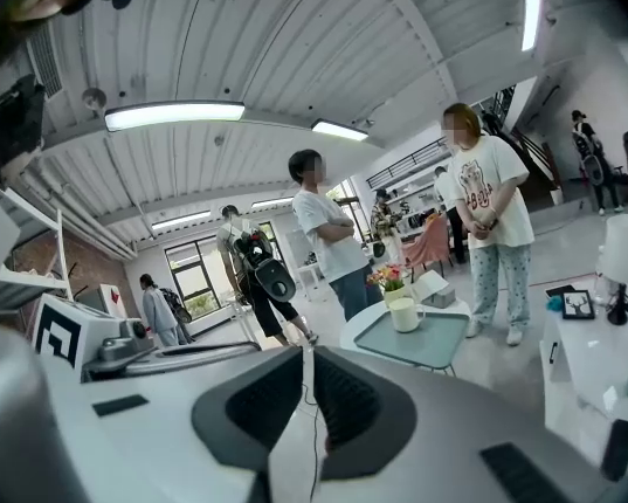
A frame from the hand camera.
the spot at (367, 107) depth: 240 centimeters
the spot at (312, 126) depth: 207 centimeters
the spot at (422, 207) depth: 334 centimeters
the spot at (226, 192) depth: 328 centimeters
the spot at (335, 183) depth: 494 centimeters
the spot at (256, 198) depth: 402 centimeters
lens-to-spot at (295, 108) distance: 201 centimeters
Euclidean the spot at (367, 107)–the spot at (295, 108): 127 centimeters
